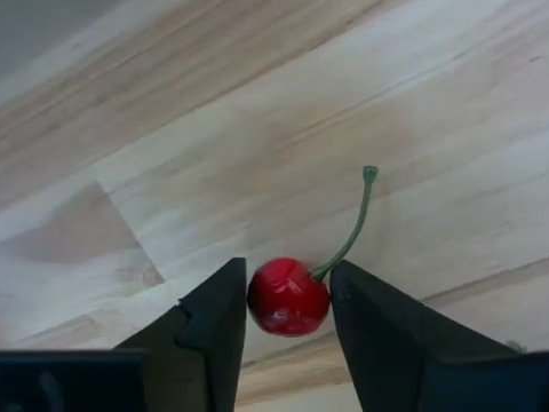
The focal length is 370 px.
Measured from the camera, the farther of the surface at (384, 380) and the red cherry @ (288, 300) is the red cherry @ (288, 300).
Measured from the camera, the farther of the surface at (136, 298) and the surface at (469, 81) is the surface at (136, 298).
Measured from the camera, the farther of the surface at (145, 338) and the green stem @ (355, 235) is the green stem @ (355, 235).
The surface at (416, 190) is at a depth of 10.4 cm.
